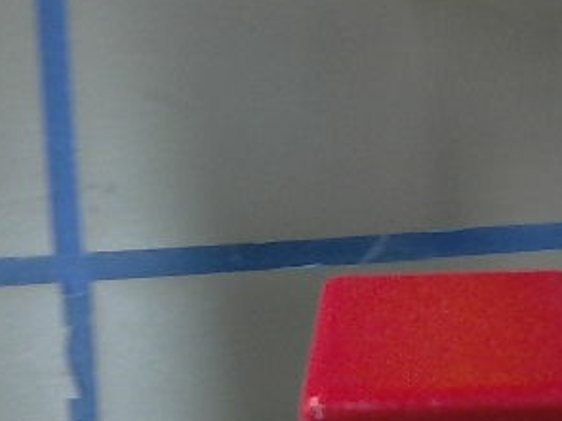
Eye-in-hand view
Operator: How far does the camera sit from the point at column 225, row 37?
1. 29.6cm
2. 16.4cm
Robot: 1
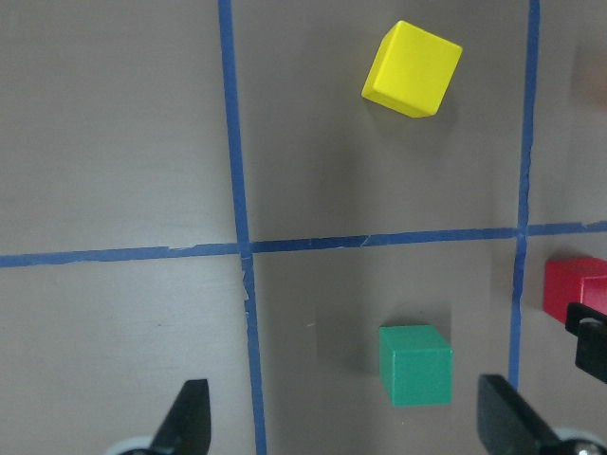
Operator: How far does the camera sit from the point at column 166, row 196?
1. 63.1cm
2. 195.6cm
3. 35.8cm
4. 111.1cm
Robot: 3
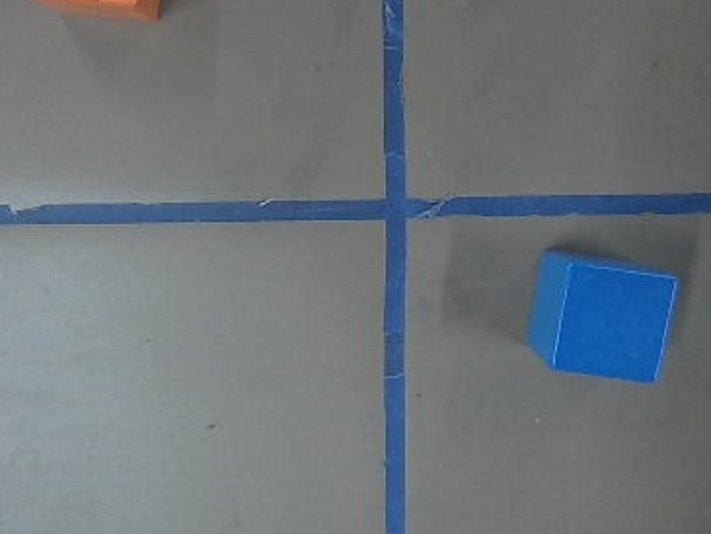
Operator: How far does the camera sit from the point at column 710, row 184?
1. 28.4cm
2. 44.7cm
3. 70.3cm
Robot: 2
